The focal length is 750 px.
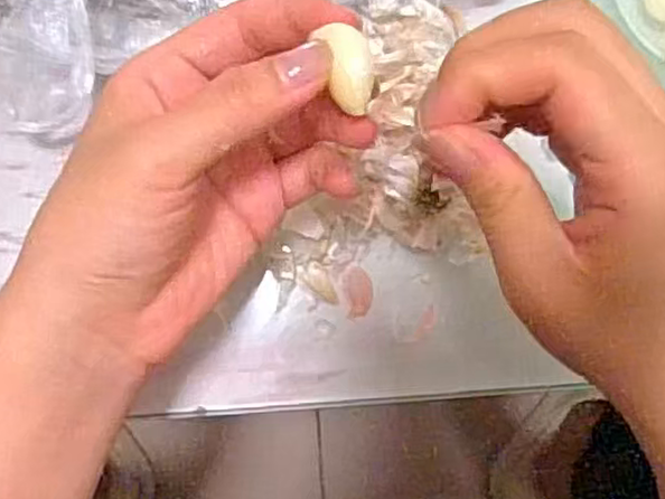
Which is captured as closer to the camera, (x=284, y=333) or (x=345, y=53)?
(x=345, y=53)

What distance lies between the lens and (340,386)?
320mm

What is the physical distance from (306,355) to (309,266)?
0.123 feet

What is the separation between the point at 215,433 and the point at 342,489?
0.462ft

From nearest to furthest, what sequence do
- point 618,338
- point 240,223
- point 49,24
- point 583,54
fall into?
point 583,54, point 618,338, point 240,223, point 49,24

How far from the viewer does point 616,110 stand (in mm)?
176

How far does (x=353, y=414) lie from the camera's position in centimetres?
77.5

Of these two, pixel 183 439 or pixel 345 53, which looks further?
pixel 183 439

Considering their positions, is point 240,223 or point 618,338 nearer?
point 618,338

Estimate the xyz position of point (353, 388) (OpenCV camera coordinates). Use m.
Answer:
(0.009, 0.059, 0.320)

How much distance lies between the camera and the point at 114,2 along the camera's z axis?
316mm

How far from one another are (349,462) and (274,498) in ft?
0.275

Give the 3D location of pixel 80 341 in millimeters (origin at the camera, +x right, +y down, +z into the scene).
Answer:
(-71, 26, 214)

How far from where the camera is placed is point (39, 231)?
21.0cm

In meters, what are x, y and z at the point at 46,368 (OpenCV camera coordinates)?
(-0.080, 0.033, 0.214)

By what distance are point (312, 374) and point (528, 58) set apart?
0.182 m

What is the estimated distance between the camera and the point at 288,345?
1.056 feet

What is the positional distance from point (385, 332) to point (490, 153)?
0.467 ft

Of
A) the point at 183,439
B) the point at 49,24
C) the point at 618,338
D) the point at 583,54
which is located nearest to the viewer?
the point at 583,54

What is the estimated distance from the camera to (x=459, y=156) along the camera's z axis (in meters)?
0.192

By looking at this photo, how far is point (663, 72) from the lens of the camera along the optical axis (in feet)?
1.106

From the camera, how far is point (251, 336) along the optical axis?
0.325 m

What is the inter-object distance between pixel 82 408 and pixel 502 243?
0.131 meters
